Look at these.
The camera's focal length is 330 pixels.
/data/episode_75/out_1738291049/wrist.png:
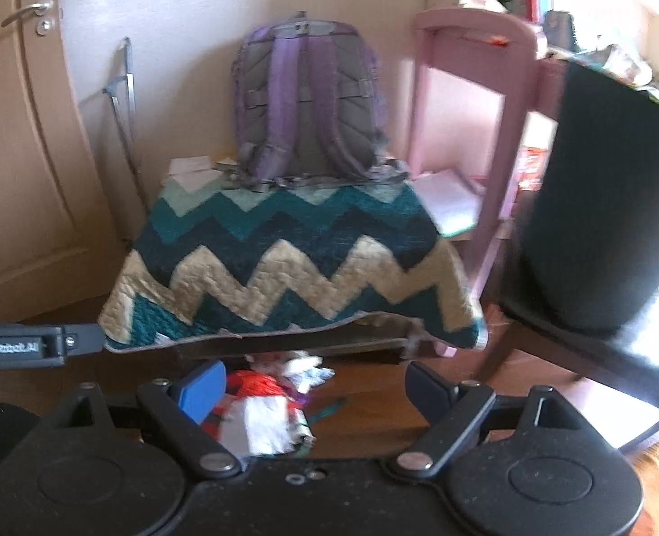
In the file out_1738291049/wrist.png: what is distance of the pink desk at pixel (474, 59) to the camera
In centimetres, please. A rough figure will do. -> 53 centimetres
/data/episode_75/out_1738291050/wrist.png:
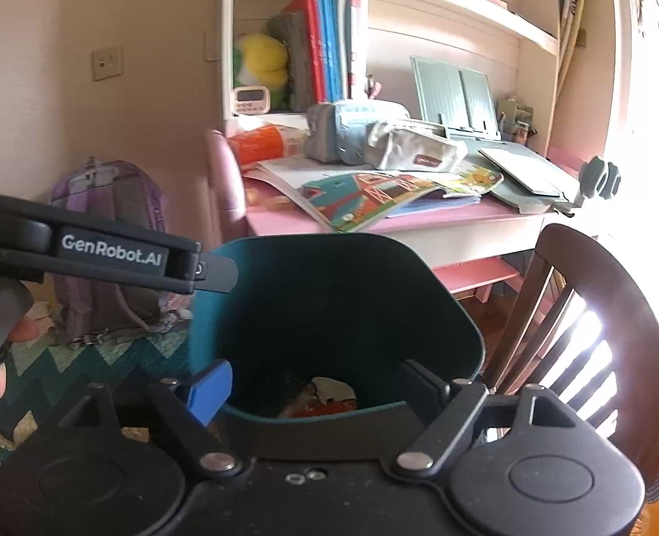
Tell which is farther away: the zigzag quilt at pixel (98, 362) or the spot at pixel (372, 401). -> the zigzag quilt at pixel (98, 362)
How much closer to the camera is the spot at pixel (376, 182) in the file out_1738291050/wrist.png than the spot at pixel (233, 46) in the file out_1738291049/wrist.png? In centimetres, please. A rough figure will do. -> 26 centimetres
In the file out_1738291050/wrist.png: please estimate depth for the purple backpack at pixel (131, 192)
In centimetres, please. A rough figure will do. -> 68 centimetres
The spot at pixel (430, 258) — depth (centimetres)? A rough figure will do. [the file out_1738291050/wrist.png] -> 49 centimetres
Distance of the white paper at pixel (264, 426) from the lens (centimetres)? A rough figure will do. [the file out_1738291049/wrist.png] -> 61 centimetres
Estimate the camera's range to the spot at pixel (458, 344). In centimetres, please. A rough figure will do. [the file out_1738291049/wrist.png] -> 67 centimetres
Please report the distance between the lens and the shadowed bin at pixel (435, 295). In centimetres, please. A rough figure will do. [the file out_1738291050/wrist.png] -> 31 centimetres
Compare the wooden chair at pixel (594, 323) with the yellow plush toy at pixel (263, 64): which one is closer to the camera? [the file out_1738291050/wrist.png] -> the wooden chair
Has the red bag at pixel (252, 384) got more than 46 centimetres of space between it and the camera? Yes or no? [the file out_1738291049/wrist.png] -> yes
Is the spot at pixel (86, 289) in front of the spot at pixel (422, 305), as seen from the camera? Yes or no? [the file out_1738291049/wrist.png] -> no
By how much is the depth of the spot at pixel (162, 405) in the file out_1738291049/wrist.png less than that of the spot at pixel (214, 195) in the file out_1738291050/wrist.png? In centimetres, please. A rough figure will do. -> 34 centimetres
